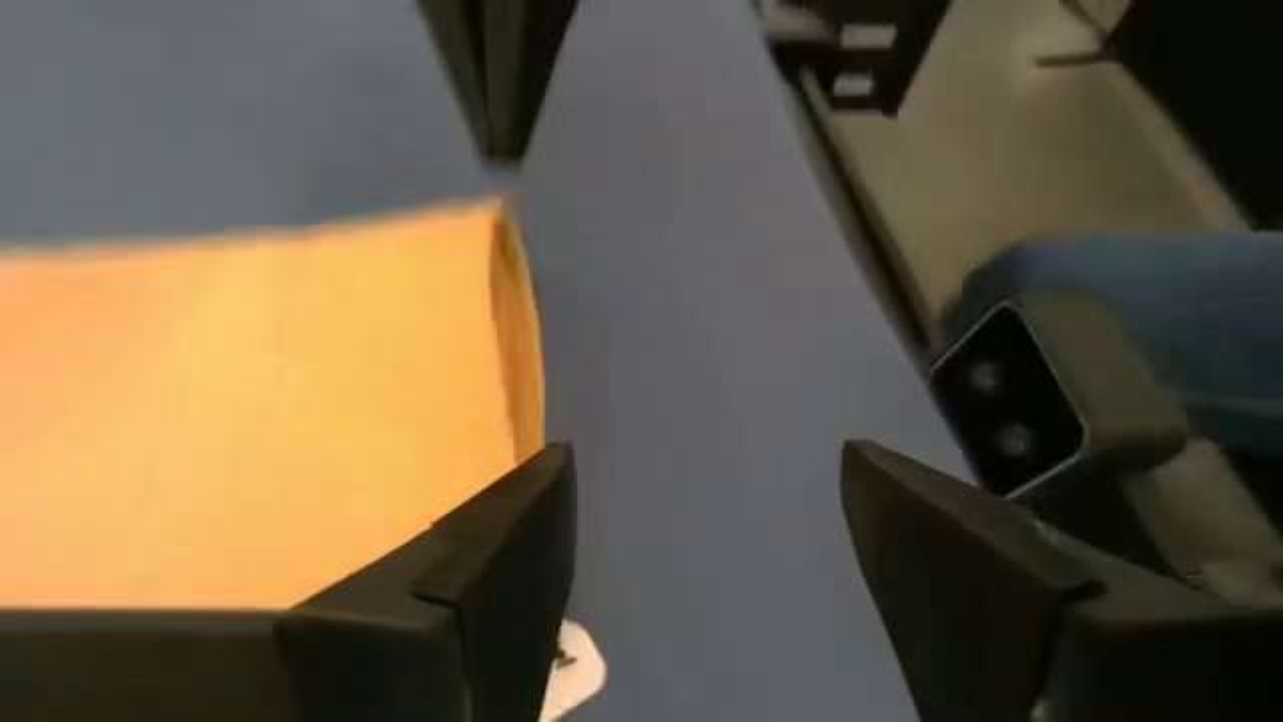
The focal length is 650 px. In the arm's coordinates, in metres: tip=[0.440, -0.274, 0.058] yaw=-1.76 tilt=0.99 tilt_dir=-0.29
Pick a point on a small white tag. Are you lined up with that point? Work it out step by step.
Small white tag: at (576, 678)
Where the gripper would land if lowered straight down: (654, 594)
Error right in the picture ≈ -0.018 m
Error up in the picture ≈ -0.020 m
Picture right, in the arm's axes = (cos(yaw), sin(yaw)) = (cos(-1.76), sin(-1.76)) = (-0.188, -0.982)
Picture up, in the arm's axes = (-sin(yaw), cos(yaw)) = (0.982, -0.188)
Move = error right × picture right + error up × picture up = -0.018 × (-0.188, -0.982) + (-0.020) × (0.982, -0.188) = (-0.016, 0.021) m
New position = tip + move = (0.440, -0.274) + (-0.016, 0.021) = (0.424, -0.253) m
Distance to move = √((-0.016)² + 0.021²) = 0.026 m
Lined up (within 0.02 m)? 0.026 ≥ 0.02, so no
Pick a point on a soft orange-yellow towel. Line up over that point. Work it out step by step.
Soft orange-yellow towel: at (273, 382)
Where the gripper would land if lowered straight down: (654, 594)
Error right in the picture ≈ -0.106 m
Error up in the picture ≈ 0.053 m
Picture right, in the arm's axes = (cos(yaw), sin(yaw)) = (cos(-1.76), sin(-1.76)) = (-0.188, -0.982)
Picture up, in the arm's axes = (-sin(yaw), cos(yaw)) = (0.982, -0.188)
Move = error right × picture right + error up × picture up = -0.106 × (-0.188, -0.982) + 0.053 × (0.982, -0.188) = (0.072, 0.094) m
New position = tip + move = (0.440, -0.274) + (0.072, 0.094) = (0.512, -0.180) m
Distance to move = √(0.072² + 0.094²) = 0.118 m
Lined up to begin with (within 0.02 m)? 0.118 ≥ 0.02, so no
